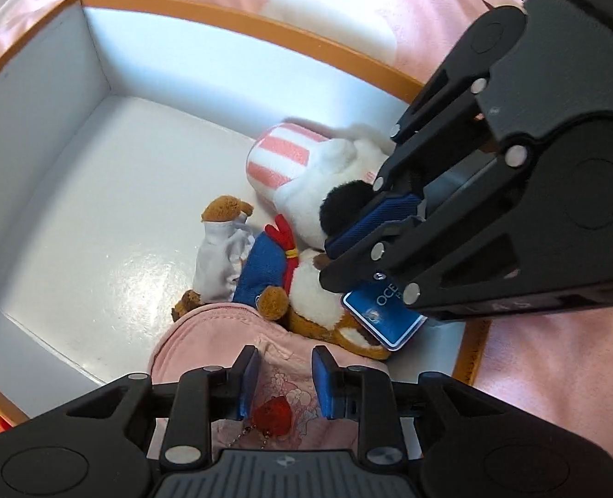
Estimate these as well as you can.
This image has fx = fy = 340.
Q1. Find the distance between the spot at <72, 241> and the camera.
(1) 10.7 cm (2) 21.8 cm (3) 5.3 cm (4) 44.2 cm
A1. (2) 21.8 cm

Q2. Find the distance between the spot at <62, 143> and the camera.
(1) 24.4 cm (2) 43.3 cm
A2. (1) 24.4 cm

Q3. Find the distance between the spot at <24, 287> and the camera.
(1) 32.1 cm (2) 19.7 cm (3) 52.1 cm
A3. (2) 19.7 cm

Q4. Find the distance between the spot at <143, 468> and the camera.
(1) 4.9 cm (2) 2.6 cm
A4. (1) 4.9 cm

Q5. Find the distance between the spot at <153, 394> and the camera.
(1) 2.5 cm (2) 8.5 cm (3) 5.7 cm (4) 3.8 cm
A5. (2) 8.5 cm

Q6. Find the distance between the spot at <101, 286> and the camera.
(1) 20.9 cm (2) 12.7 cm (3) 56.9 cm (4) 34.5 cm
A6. (1) 20.9 cm

